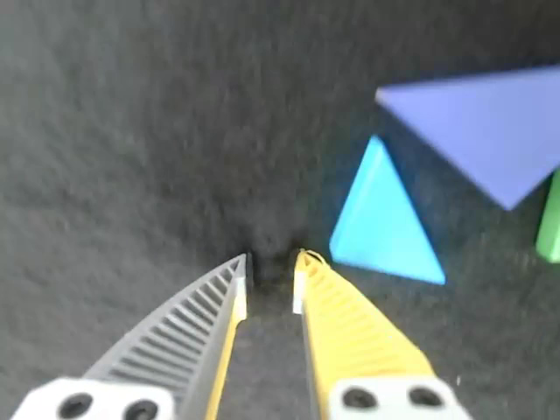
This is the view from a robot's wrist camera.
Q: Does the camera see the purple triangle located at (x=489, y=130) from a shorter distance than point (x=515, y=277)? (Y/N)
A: Y
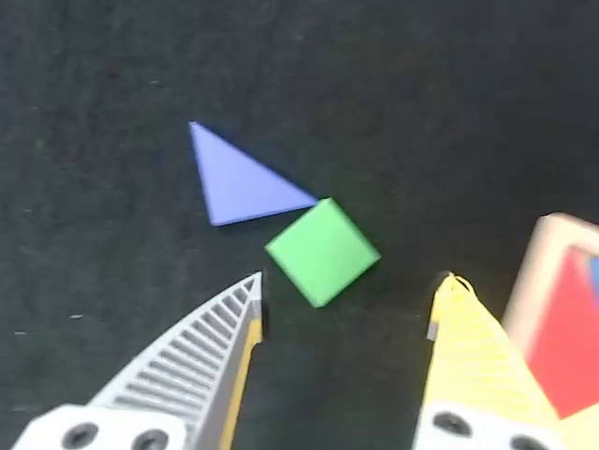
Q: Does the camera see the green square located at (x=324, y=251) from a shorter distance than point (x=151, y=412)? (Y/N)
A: N
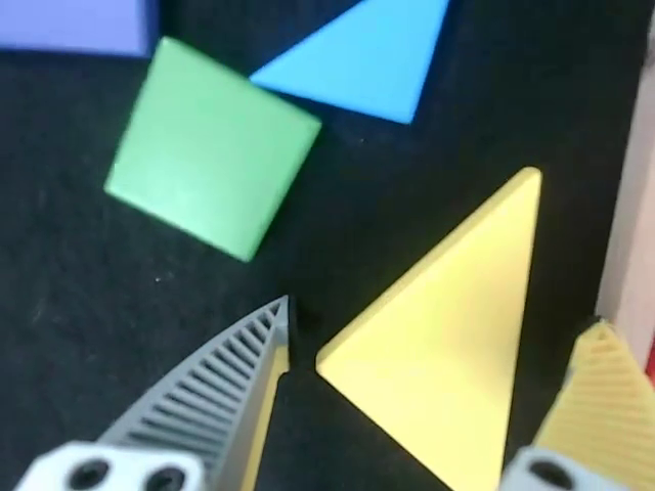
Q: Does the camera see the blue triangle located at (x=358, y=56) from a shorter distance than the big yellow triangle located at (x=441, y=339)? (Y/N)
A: Y
